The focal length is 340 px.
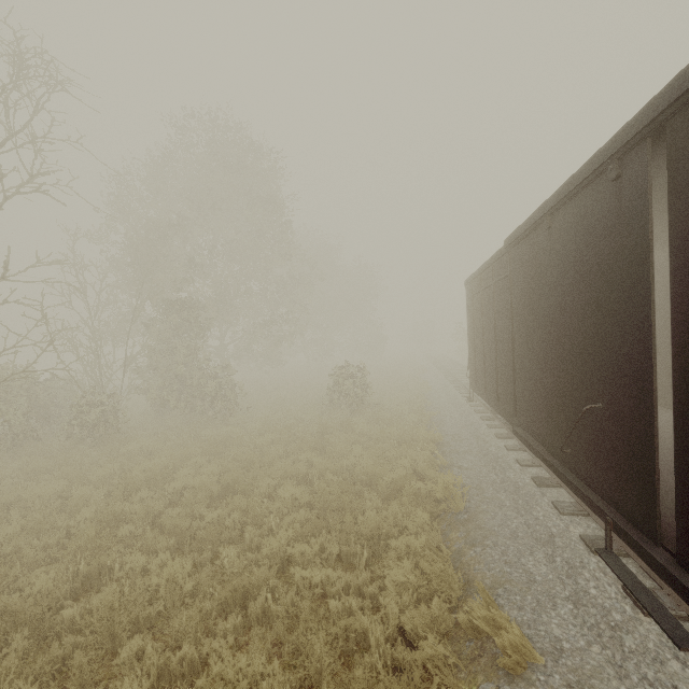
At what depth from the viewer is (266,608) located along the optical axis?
4680 millimetres

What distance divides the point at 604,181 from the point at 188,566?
721 cm

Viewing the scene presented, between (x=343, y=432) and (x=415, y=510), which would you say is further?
(x=343, y=432)

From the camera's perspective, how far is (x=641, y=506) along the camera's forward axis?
10.1ft

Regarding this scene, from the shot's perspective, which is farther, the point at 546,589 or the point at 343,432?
the point at 343,432

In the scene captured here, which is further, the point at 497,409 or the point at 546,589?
the point at 497,409

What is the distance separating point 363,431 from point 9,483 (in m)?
10.2

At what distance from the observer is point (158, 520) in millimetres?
7078

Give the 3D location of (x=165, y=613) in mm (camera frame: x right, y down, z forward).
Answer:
(-2459, 3685, 4727)

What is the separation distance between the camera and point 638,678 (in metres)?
3.11

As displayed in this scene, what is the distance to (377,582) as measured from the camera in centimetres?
499

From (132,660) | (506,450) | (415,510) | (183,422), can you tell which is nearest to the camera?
(132,660)

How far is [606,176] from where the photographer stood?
11.1 feet

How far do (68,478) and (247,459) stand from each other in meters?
4.71

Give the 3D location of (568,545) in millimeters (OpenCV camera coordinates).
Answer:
(3222, 2882, 4945)

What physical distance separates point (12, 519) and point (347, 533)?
7.24m

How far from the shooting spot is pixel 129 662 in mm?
4059

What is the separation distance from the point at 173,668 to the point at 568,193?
22.8 feet

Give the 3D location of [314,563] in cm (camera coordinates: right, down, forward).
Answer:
(-48, 353, 555)

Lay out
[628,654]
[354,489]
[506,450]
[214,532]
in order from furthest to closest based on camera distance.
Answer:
[506,450] > [354,489] > [214,532] > [628,654]

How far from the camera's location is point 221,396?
15266mm

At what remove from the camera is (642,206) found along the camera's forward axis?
2889mm

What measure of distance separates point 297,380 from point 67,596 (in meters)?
21.4
